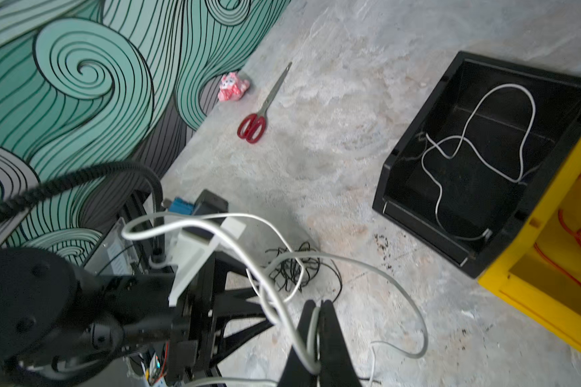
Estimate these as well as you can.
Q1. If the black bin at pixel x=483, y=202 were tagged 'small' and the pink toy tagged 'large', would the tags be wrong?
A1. Yes.

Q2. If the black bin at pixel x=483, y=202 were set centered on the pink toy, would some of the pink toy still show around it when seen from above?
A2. No.

